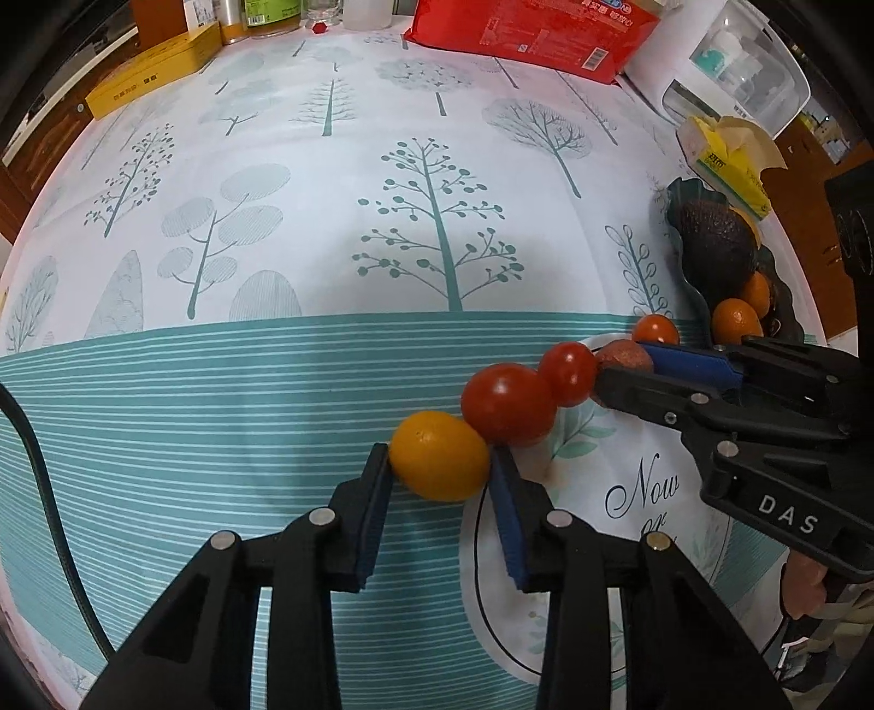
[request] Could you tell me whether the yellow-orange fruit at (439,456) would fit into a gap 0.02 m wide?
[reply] Nope.
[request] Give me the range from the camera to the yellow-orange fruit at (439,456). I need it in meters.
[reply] 0.100 m.
